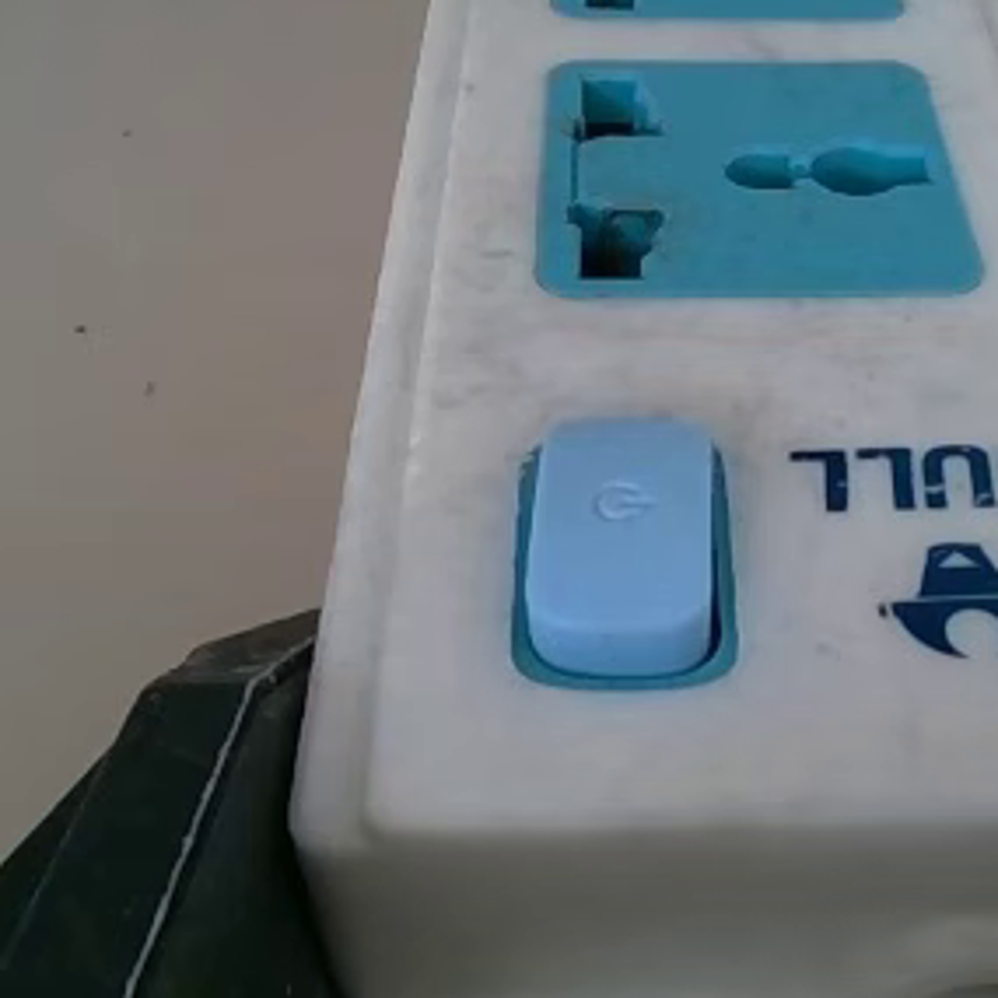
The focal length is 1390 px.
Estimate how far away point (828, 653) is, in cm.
7.6
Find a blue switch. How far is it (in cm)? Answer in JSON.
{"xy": [621, 593], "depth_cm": 7.4}
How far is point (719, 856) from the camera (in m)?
0.07
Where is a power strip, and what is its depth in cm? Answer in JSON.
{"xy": [793, 670], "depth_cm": 7.5}
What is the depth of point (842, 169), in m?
0.11
